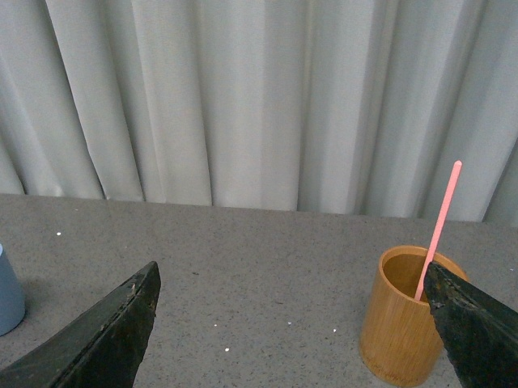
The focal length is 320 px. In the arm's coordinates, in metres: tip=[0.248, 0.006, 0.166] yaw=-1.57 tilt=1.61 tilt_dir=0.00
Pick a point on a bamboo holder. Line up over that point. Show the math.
Bamboo holder: pixel (400, 339)
Spot straight below the gripper: below the picture
Error right in the picture ~ 0.120 m
Error up in the picture ~ 0.129 m
Picture right, in the arm's axes = (cos(yaw), sin(yaw)) = (cos(-1.57), sin(-1.57)) = (0.001, -1.000)
Picture up, in the arm's axes = (-sin(yaw), cos(yaw)) = (1.000, 0.001)
Move = error right * picture right + error up * picture up = 0.120 * (0.001, -1.000) + 0.129 * (1.000, 0.001) = (0.129, -0.120) m
New position = tip + move = (0.248, 0.006) + (0.129, -0.120) = (0.377, -0.114) m
Distance to move = sqrt(0.129**2 + (-0.120)**2) = 0.176 m
Lined up to begin with (within 0.02 m)? 0.176 >= 0.02, so no
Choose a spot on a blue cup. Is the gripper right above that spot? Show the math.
Blue cup: pixel (11, 294)
Spot straight below the gripper: below the picture
Error right in the picture ~ -0.321 m
Error up in the picture ~ 0.212 m
Picture right, in the arm's axes = (cos(yaw), sin(yaw)) = (cos(-1.57), sin(-1.57)) = (0.001, -1.000)
Picture up, in the arm's axes = (-sin(yaw), cos(yaw)) = (1.000, 0.001)
Move = error right * picture right + error up * picture up = -0.321 * (0.001, -1.000) + 0.212 * (1.000, 0.001) = (0.212, 0.321) m
New position = tip + move = (0.248, 0.006) + (0.212, 0.321) = (0.460, 0.327) m
Distance to move = sqrt(0.212**2 + 0.321**2) = 0.385 m
Lined up (within 0.02 m)? 0.385 >= 0.02, so no
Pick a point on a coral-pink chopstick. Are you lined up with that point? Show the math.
Coral-pink chopstick: pixel (457, 165)
Spot straight below the gripper: below the picture
Error right in the picture ~ 0.188 m
Error up in the picture ~ 0.221 m
Picture right, in the arm's axes = (cos(yaw), sin(yaw)) = (cos(-1.57), sin(-1.57)) = (0.001, -1.000)
Picture up, in the arm's axes = (-sin(yaw), cos(yaw)) = (1.000, 0.001)
Move = error right * picture right + error up * picture up = 0.188 * (0.001, -1.000) + 0.221 * (1.000, 0.001) = (0.221, -0.188) m
New position = tip + move = (0.248, 0.006) + (0.221, -0.188) = (0.469, -0.182) m
Distance to move = sqrt(0.221**2 + (-0.188)**2) = 0.290 m
Lined up (within 0.02 m)? 0.290 >= 0.02, so no
